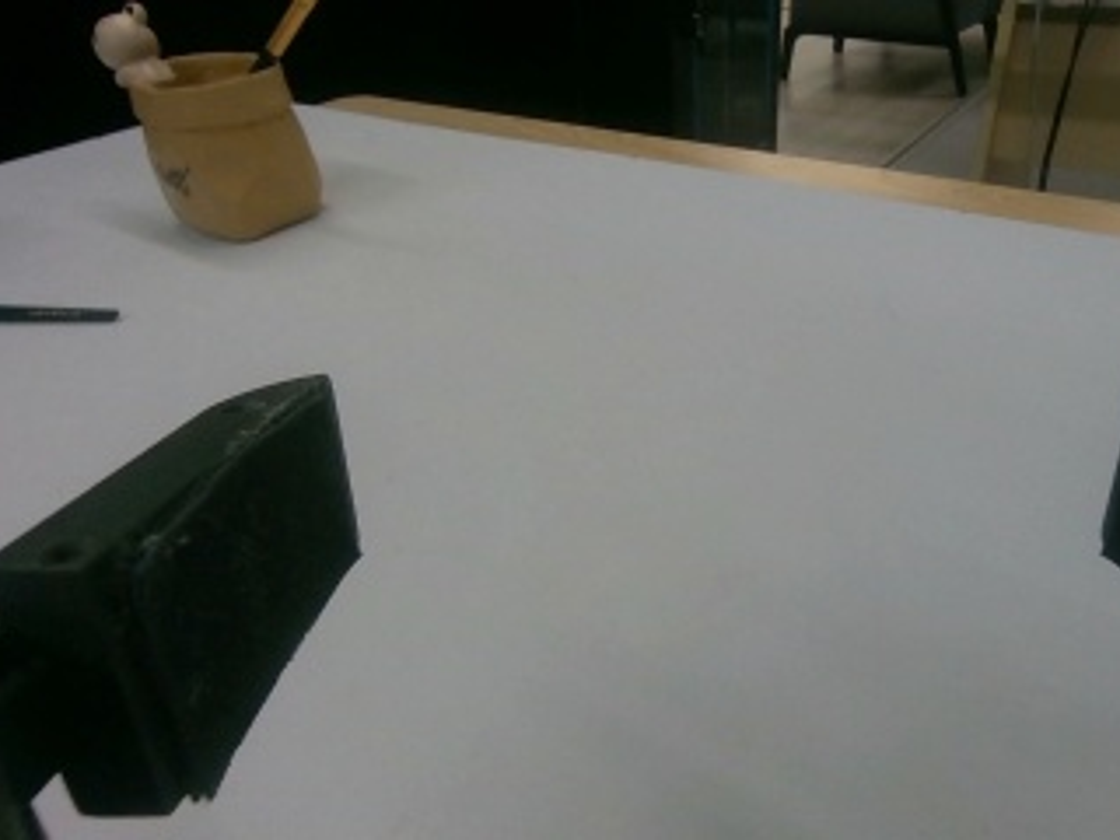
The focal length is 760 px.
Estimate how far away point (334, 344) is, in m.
0.309
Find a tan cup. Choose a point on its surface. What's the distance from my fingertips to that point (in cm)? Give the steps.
Where the fingertips would meet: at (734, 464), depth ≈ 11.2 cm
Tan cup: at (225, 134), depth ≈ 36.6 cm
Forward = object depth - fingertip depth = 36.6 - 11.2 = 25.4 cm
Right of the fingertips ≈ -22.7 cm
Down from the fingertips ≈ -14.5 cm
Total distance = √(forward² + right² + down²) = √(25.4² + (-22.7)² + (-14.5)²) = 37.0 cm
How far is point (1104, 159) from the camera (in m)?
1.368
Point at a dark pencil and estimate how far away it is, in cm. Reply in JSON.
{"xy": [29, 313], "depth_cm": 33.3}
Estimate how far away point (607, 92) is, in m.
1.493
